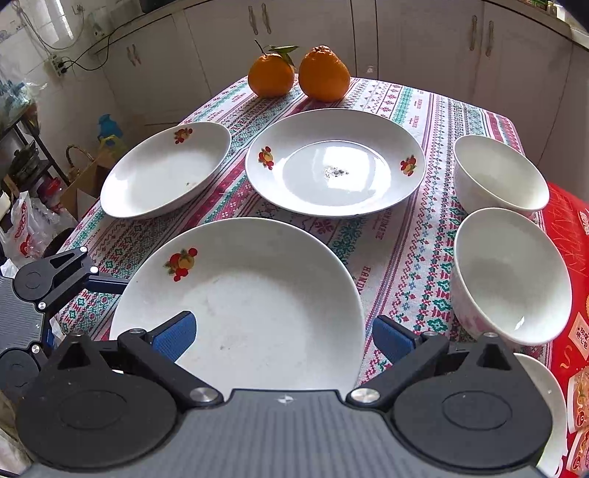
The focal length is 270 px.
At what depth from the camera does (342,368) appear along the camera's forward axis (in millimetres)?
146

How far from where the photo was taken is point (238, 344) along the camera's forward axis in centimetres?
18.9

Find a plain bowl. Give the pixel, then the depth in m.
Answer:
[501, 173], 0.217 m

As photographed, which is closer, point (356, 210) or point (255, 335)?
point (255, 335)

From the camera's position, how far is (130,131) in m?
1.545

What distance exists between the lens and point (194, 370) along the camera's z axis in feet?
0.587

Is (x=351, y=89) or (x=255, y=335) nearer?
(x=255, y=335)

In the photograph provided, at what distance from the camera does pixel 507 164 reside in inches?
8.22

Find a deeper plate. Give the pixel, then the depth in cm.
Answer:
[166, 169], 33.6 cm

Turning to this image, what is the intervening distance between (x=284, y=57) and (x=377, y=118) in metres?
0.213

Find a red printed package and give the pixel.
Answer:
(574, 279)

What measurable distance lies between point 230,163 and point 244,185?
1.91 inches

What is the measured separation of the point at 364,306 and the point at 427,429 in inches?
6.11

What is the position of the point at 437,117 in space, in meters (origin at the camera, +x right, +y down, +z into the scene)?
(0.231, -0.206, 0.334)

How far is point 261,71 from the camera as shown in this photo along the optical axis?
375 mm

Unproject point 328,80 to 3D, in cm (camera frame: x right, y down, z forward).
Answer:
(6.3, -25.2, 34.2)

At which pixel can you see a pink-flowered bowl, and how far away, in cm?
[512, 272], 16.6 cm

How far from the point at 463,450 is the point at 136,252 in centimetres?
29.9

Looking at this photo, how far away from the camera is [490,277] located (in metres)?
0.179

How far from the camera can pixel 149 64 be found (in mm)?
1127
